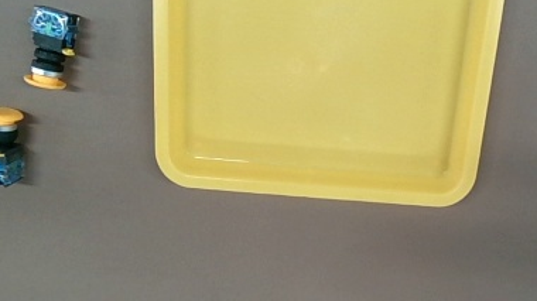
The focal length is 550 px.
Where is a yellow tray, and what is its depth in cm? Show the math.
Position in the image: (325, 52)
Endpoints: (154, 48), (490, 75)
Size in the image = √((490 − 154)² + (75 − 48)²) = 337 px
True size ≈ 33.2 cm
Distance = focal length × true size ÷ size in the image = 550 × 33.2 ÷ 337 = 54.2 cm
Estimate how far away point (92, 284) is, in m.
0.644
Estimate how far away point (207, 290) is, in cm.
64.3
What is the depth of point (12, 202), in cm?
61.6
